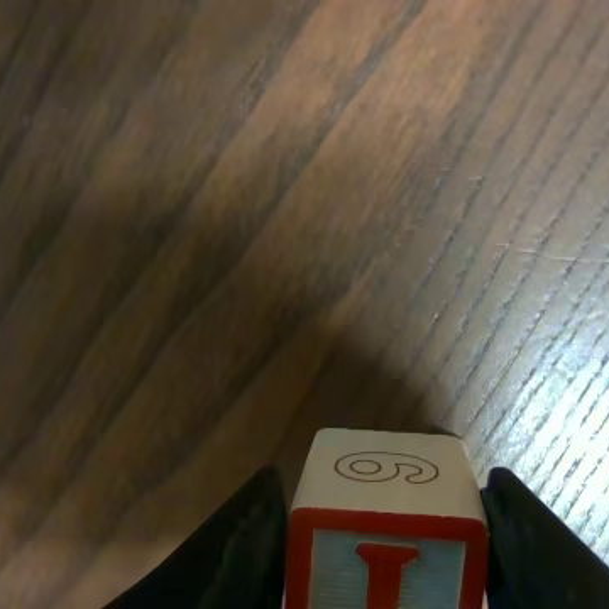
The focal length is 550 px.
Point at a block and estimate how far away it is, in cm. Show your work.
Location: (386, 530)
Edges: (290, 519), (484, 519)
Apparent size = 484 - 290 = 194 px
Real size ≈ 2.8 cm
Depth = focal length * real size / apparent size = 550 * 2.8 / 194 = 7.9 cm
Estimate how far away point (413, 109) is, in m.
0.10
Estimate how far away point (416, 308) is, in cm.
10.6
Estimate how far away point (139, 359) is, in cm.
10.9
